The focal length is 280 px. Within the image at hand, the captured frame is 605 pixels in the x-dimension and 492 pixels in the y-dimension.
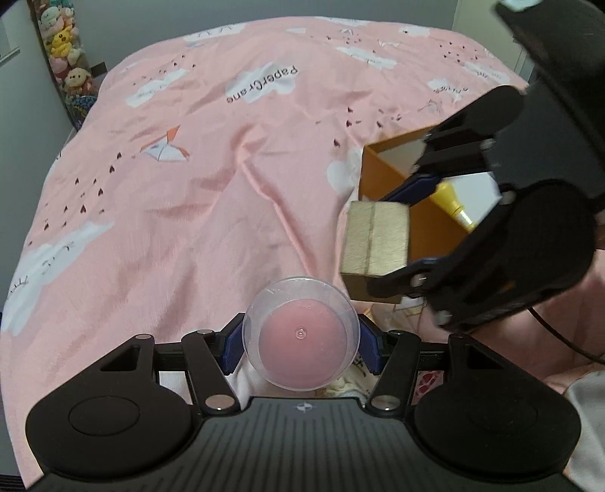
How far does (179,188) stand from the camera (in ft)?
1.064

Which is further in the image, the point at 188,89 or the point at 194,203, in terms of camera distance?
the point at 188,89

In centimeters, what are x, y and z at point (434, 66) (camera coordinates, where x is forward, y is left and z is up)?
(72.8, -44.2, 62.9)

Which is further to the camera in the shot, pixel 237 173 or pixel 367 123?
pixel 367 123

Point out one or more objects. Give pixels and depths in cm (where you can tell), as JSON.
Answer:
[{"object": "white carton", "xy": [475, 195], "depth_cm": 40.2}, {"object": "pink bedspread", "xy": [189, 189], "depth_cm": 32.5}, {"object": "open orange box", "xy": [386, 178], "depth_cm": 28.6}, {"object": "gold box", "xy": [374, 242], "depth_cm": 18.0}, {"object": "yellow tube", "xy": [452, 204]}, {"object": "clear plastic cup", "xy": [301, 333]}]

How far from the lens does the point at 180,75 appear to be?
21.87 inches

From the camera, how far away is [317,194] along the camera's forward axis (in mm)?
355

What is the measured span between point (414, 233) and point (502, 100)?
0.182 m

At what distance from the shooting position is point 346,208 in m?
0.364

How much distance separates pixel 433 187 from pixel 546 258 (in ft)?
0.346

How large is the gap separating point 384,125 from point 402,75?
1.238 feet

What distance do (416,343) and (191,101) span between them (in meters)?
0.620

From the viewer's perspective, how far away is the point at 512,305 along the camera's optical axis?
0.293ft

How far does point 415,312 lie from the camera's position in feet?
0.974

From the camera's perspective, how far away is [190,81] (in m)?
0.528

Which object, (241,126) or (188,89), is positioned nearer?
(241,126)

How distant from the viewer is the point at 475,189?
0.410 meters

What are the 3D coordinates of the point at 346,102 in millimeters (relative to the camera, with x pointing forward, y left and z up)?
(521, -88, 309)
